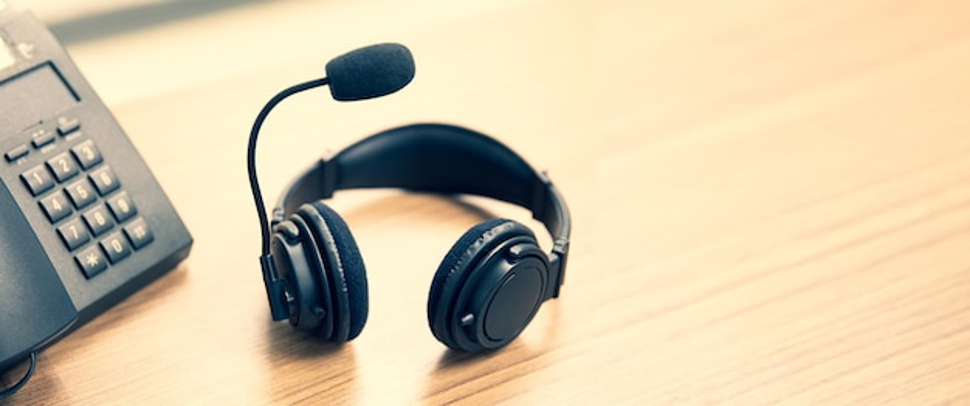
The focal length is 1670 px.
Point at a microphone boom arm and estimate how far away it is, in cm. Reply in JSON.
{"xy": [265, 254], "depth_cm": 91.9}
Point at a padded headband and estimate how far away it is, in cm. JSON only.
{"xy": [434, 174], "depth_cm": 108.4}
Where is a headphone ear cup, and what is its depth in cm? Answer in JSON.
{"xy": [340, 268], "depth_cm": 90.2}
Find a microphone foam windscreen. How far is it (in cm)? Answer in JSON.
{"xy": [371, 72], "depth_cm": 88.3}
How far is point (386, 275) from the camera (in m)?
1.02
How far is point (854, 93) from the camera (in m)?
1.22
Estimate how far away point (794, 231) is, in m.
1.05
